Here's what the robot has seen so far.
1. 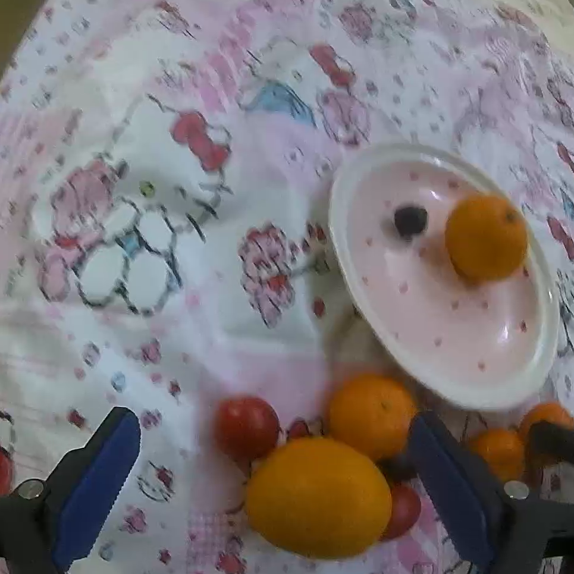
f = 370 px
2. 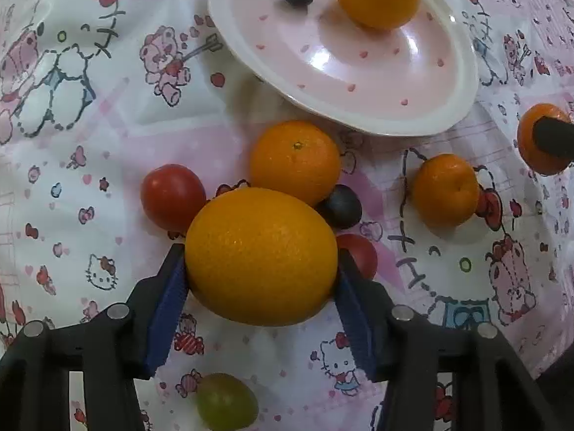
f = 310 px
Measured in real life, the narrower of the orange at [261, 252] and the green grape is the green grape.
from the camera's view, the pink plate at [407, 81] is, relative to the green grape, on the right.
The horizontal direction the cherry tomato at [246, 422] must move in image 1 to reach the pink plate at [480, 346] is right.
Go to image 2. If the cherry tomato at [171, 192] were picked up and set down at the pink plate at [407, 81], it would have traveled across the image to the right.
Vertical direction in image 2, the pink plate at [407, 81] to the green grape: down.
